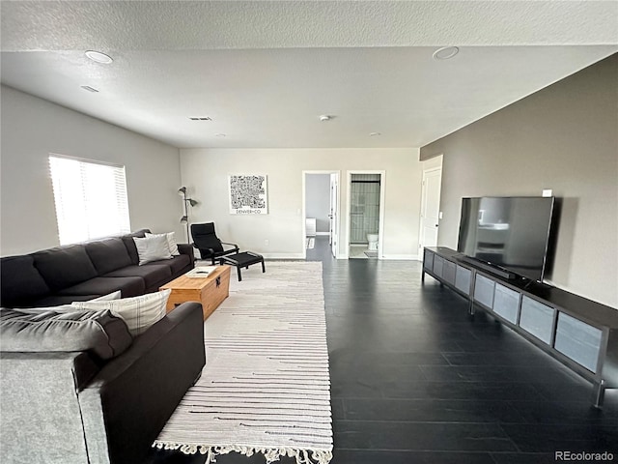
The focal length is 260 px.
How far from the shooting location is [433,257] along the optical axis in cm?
412

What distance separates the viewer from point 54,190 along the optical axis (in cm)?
312

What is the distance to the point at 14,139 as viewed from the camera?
265cm

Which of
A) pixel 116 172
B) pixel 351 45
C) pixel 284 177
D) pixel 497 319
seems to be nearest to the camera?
pixel 351 45

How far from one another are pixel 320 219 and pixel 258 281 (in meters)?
5.51

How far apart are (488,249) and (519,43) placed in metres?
2.34

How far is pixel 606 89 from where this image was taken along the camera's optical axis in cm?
201

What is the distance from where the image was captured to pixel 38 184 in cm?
289

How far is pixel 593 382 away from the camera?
179cm

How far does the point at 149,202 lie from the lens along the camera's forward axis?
488 cm

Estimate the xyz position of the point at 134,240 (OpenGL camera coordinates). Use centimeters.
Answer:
(-260, -12, -393)

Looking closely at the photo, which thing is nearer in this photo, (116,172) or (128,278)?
(128,278)

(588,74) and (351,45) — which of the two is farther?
(588,74)

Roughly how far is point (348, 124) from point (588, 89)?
245 centimetres

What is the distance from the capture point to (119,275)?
321 centimetres

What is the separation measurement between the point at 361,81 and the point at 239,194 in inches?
165

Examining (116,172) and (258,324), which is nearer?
(258,324)

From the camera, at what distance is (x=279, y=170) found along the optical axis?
5.93m

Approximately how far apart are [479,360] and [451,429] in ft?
3.01

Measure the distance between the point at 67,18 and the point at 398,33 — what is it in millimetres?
1670

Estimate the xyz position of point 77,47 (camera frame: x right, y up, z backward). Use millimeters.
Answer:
(-1345, 1069, -1528)

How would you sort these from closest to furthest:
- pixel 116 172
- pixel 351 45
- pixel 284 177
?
1. pixel 351 45
2. pixel 116 172
3. pixel 284 177

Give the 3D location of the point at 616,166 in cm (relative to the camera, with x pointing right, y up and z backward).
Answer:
(231, 49, -197)
